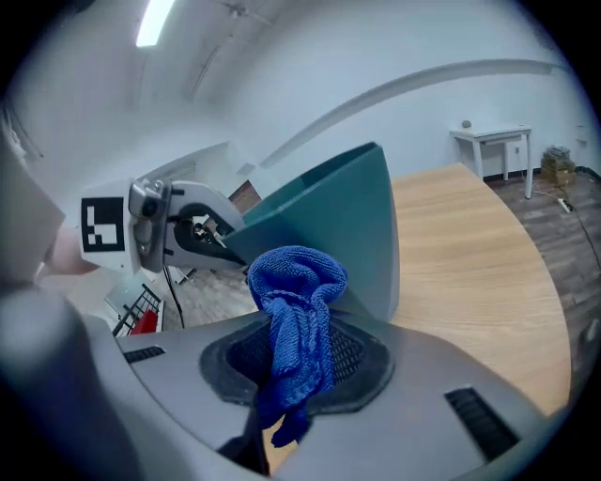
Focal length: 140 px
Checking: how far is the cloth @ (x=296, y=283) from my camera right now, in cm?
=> 9.5 cm
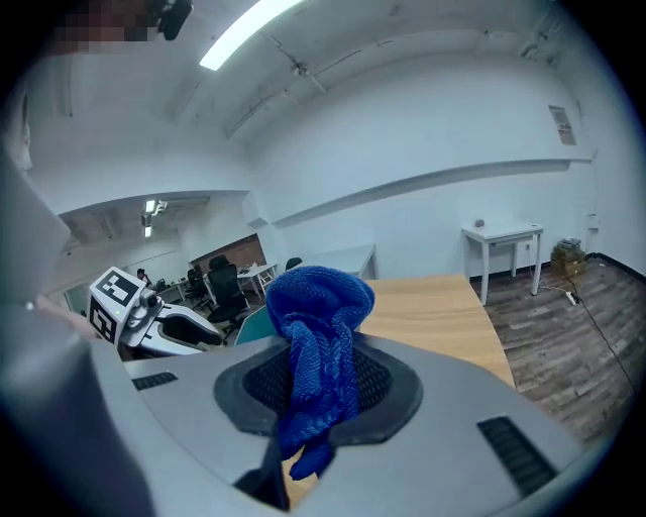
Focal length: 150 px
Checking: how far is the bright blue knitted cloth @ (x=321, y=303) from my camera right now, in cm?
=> 8.9 cm
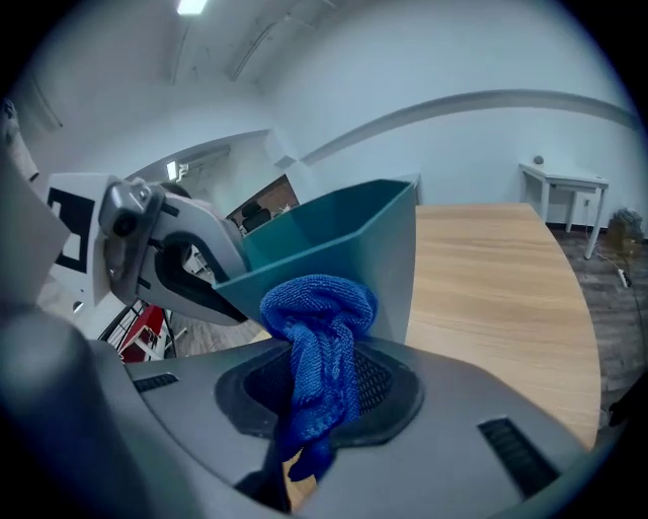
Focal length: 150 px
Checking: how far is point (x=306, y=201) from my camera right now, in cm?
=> 280.2 cm
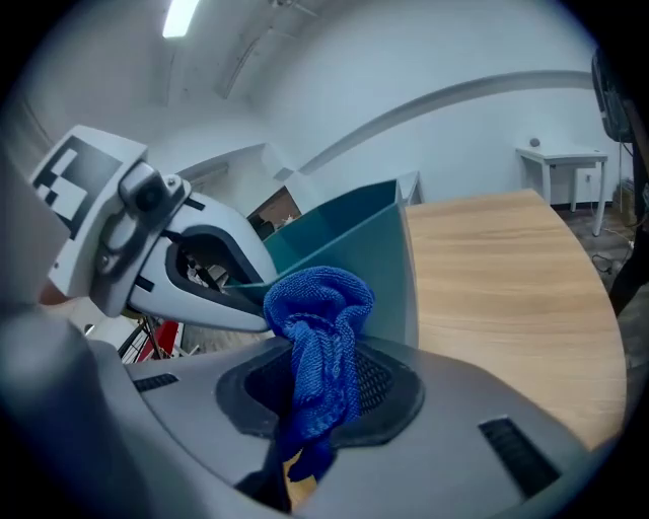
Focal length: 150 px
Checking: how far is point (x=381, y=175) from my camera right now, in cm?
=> 182.5 cm
